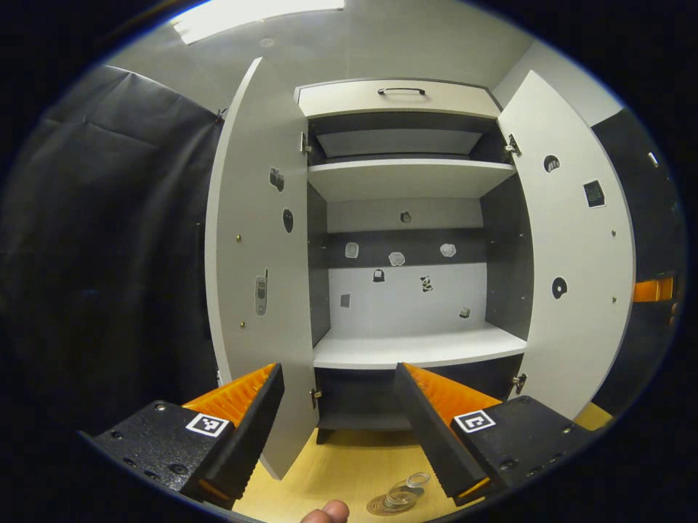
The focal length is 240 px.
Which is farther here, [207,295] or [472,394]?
[207,295]

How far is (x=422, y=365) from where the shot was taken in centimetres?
39.2

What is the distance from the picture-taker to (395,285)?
665mm

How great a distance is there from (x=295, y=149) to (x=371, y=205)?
1.188 ft

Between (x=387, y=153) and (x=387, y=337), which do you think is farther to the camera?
(x=387, y=153)

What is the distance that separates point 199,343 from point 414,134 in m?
0.98

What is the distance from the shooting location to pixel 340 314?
0.68 metres

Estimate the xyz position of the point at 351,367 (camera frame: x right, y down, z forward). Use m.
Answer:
(0.007, 0.230, 0.401)

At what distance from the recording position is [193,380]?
0.57 m

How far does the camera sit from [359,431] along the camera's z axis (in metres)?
0.40

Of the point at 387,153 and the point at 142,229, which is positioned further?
the point at 387,153

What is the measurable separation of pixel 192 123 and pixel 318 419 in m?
1.08

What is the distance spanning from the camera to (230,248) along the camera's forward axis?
0.622 feet

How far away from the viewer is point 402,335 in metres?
0.58

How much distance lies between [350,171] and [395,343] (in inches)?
18.04

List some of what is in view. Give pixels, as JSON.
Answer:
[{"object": "round brown coaster", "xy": [379, 505]}, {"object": "pale wooden table", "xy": [352, 465]}]

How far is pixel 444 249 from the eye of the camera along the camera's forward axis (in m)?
0.66

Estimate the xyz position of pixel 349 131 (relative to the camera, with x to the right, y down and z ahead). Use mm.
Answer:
(6, -375, 504)
